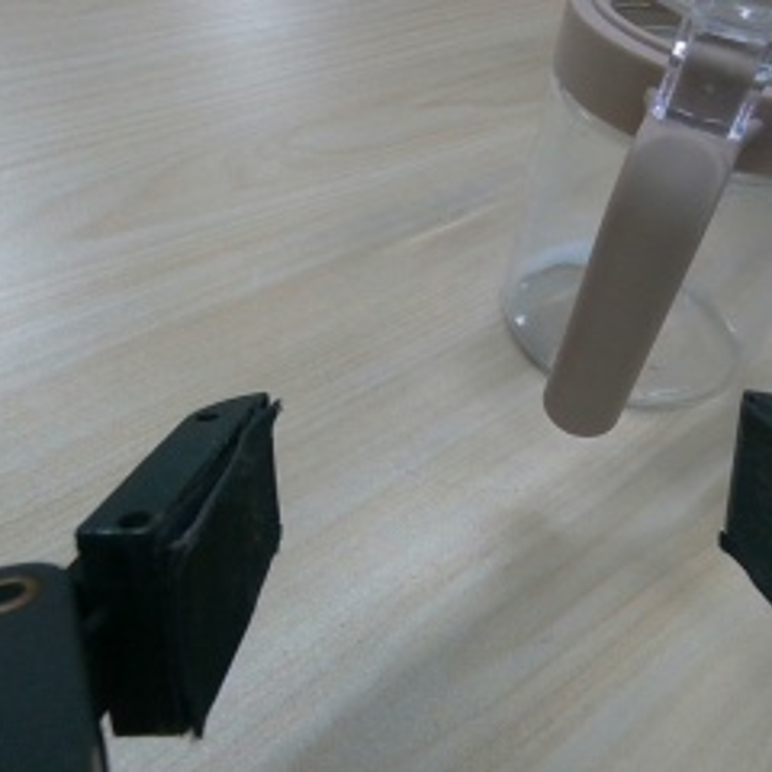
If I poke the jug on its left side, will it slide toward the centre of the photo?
No.

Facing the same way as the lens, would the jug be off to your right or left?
Right.

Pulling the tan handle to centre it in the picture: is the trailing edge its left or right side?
Right.

